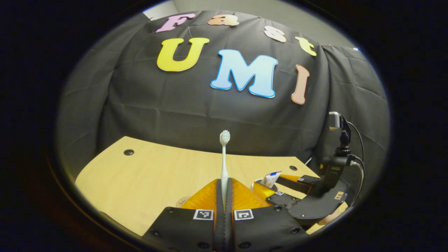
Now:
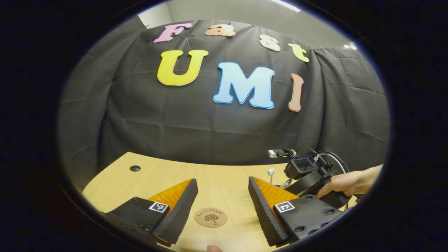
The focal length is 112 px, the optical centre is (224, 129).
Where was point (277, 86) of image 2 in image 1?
[279, 76]
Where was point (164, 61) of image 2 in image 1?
[164, 49]
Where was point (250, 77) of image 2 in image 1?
[251, 64]
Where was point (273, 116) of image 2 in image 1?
[273, 105]
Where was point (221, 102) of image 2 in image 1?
[219, 87]
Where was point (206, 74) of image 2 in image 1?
[206, 60]
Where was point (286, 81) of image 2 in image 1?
[290, 71]
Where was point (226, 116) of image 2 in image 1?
[223, 102]
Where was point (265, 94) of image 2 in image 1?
[266, 83]
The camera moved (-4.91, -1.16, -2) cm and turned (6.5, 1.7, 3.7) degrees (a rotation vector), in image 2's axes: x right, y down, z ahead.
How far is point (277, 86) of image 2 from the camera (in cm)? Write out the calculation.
In image 1: (279, 76)
Lens distortion: too large to triangulate
Depth: about 74.8 cm
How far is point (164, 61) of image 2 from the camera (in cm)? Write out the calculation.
In image 1: (164, 49)
Lens distortion: too large to triangulate
Depth: about 61.4 cm
